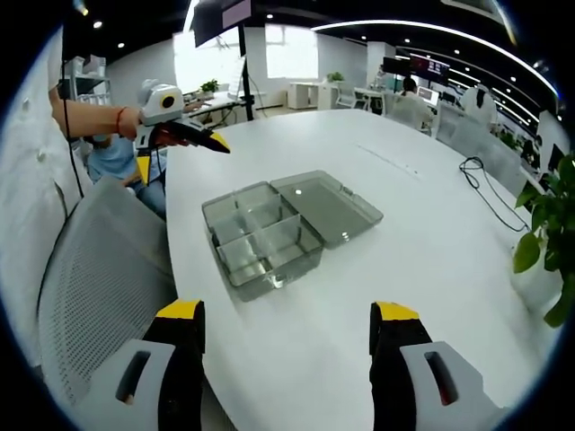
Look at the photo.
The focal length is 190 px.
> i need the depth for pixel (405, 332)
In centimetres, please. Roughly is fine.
9 centimetres
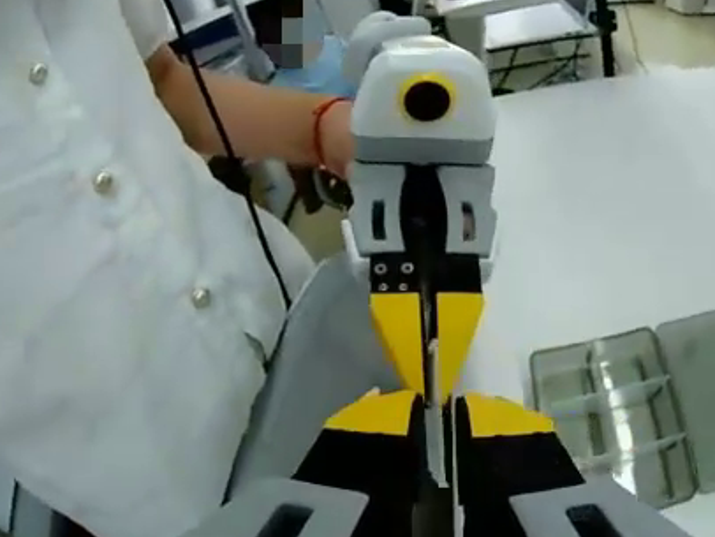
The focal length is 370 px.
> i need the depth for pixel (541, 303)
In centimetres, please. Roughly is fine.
36 centimetres
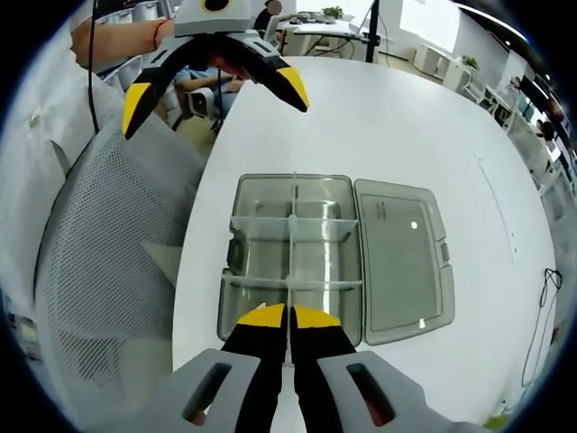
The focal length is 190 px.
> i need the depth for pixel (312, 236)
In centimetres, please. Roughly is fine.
20 centimetres
